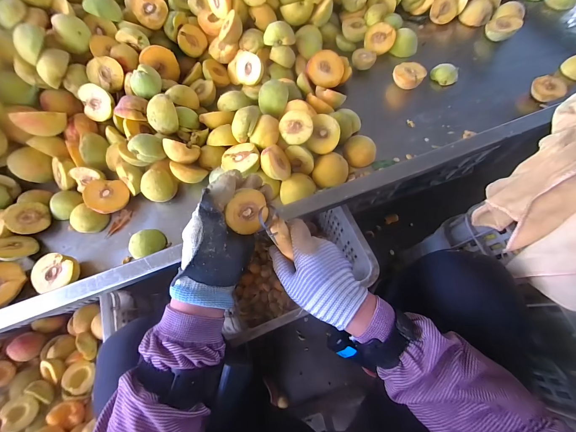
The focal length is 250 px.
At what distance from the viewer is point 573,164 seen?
0.275m

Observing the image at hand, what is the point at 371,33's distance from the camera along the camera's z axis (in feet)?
1.826

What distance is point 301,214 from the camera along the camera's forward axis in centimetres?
38.3

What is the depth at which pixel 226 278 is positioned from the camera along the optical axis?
284 millimetres

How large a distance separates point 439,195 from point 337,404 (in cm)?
70.2

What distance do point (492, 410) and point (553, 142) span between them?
295mm

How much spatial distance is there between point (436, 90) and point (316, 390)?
777 millimetres

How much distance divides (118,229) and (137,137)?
165mm

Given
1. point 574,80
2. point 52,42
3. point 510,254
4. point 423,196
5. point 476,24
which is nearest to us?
point 510,254

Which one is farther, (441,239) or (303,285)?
(441,239)

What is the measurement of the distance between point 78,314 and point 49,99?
0.455m

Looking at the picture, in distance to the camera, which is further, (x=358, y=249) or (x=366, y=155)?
(x=358, y=249)

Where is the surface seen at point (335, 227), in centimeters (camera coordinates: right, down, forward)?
(12.3, 2.9, 65.4)

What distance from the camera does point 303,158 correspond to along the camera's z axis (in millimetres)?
433

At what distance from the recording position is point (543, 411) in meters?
0.247

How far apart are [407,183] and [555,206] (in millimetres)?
512

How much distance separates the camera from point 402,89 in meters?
0.534

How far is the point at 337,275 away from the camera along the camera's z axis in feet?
0.944

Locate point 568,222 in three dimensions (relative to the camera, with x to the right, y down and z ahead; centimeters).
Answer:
(30.8, 0.7, 28.0)

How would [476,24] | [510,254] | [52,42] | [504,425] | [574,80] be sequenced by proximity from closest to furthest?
[504,425] → [510,254] → [52,42] → [574,80] → [476,24]

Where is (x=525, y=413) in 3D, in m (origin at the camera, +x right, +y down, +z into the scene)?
(0.222, 0.185, 0.238)

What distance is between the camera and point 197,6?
1.840 ft

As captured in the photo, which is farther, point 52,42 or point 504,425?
point 52,42
